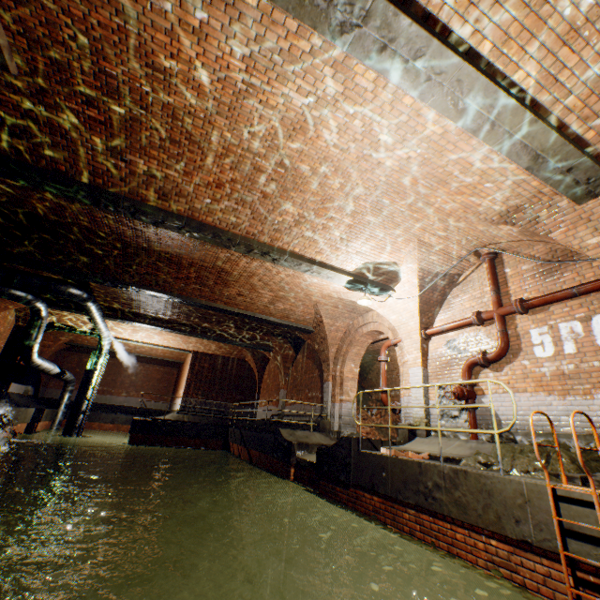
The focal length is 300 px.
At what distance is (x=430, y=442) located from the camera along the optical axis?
7.35 meters

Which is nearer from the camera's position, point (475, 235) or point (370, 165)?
point (370, 165)

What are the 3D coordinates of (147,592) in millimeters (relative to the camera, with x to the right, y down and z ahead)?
(-5157, 9918, 10156)

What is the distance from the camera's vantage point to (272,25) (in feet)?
11.2

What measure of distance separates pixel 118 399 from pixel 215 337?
15977 millimetres

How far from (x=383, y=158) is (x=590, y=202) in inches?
139

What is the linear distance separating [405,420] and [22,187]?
36.3ft

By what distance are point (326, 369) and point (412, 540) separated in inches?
320

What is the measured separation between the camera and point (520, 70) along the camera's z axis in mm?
3570

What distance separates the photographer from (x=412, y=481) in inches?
210

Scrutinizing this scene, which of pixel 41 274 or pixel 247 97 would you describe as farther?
pixel 41 274

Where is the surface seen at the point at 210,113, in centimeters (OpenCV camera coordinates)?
(-142, -295, 476)

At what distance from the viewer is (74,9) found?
3.64 m

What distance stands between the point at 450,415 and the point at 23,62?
10487 mm

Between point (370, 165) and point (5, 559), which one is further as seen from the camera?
point (5, 559)

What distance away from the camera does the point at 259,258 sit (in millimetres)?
7820

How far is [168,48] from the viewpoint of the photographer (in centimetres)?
391

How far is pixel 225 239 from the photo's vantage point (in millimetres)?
7156

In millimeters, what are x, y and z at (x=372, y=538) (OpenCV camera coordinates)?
(1430, 4697, 5906)

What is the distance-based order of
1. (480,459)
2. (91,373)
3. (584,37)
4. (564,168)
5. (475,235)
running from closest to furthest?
(584,37) → (564,168) → (480,459) → (475,235) → (91,373)

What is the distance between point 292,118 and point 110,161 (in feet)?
11.8

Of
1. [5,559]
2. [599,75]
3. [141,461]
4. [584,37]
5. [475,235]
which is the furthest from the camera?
[141,461]

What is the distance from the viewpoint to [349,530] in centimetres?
655
